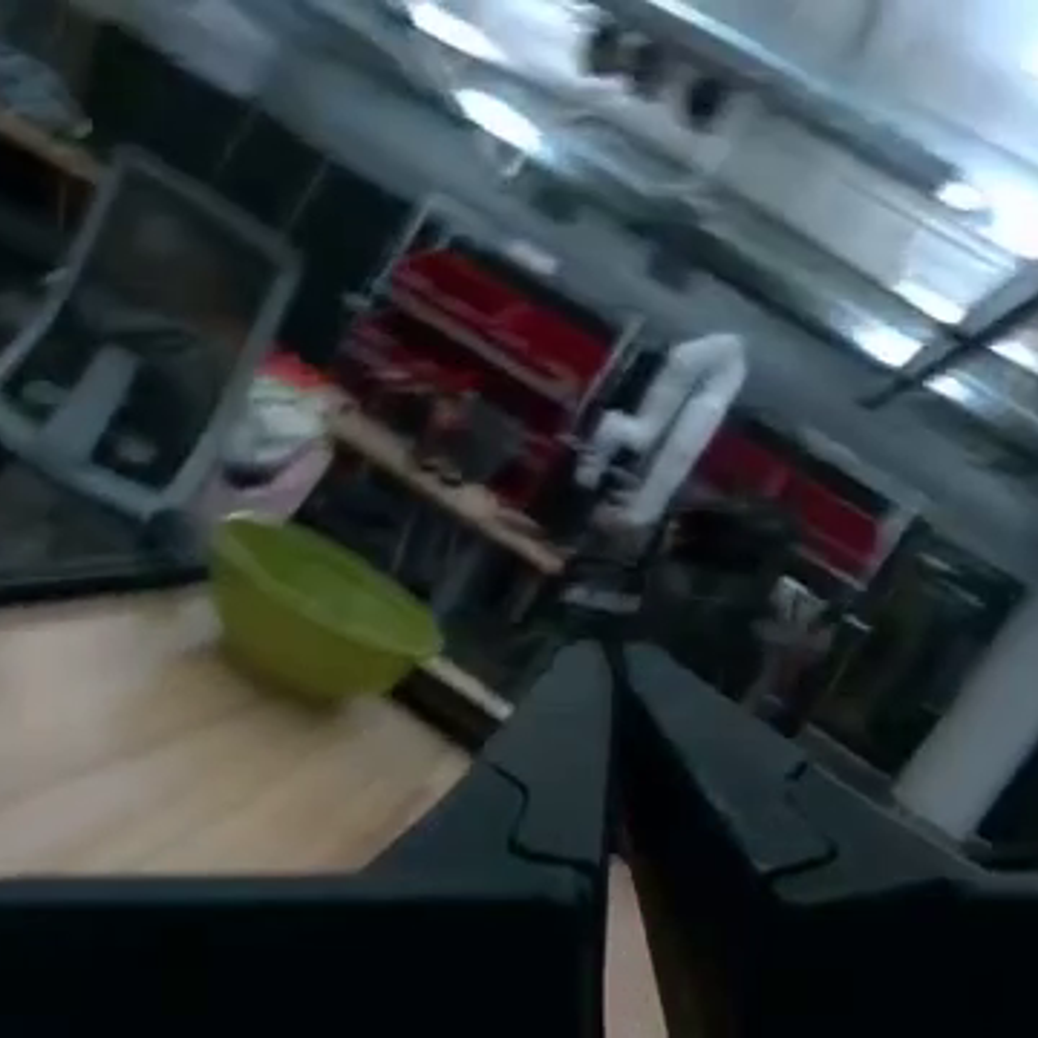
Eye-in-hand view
Operator: Camera distance of the small lime-green bowl @ <330, 630>?
Robot: Around 0.635 metres.
Operator: Ignore everything else; how wide is the small lime-green bowl @ <330, 630>?
Robot: Around 0.159 metres.
